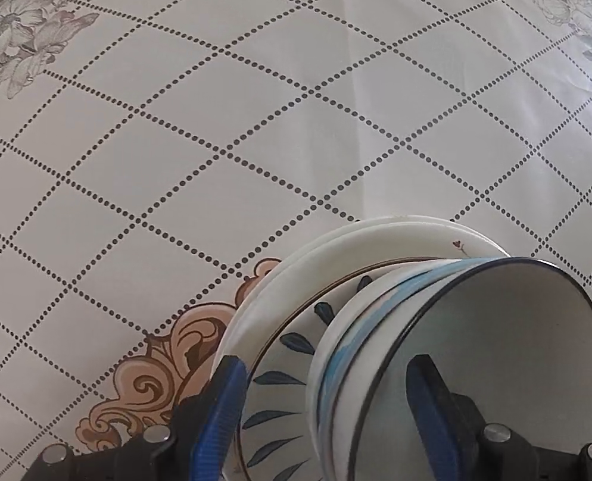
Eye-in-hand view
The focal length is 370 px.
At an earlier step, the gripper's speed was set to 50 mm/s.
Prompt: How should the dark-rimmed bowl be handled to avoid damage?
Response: It should be gripped gently but securely, as it may chip or break if dropped.

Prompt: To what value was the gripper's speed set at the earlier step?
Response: The gripper's speed was set to 50 mm/s.

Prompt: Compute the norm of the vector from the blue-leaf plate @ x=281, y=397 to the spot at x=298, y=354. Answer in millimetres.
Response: 26

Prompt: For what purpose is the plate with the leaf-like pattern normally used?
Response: Serving food

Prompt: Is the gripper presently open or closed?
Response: The gripper is open, with its two fingers spread apart.

